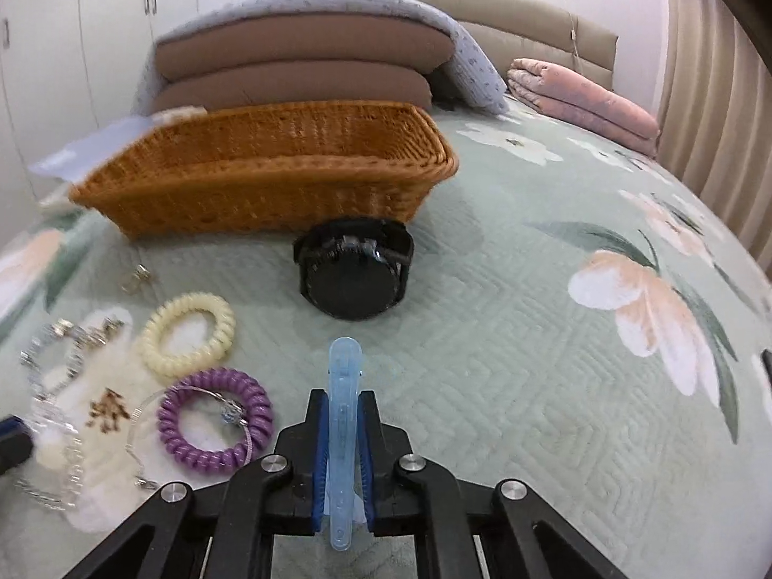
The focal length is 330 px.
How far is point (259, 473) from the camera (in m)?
0.073
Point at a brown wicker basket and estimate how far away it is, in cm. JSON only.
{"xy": [284, 166], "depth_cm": 16.2}
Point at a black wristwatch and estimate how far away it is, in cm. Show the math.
Location: (355, 263)
Edge pixels: (300, 268), (408, 268)
Span in pixels = 408 - 300 = 108 px
Actual span ~ 5.3 cm
Depth = focal length * actual span / span in pixels = 330 * 5.3 / 108 = 16.2 cm
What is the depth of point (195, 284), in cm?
19.0
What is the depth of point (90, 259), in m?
0.217
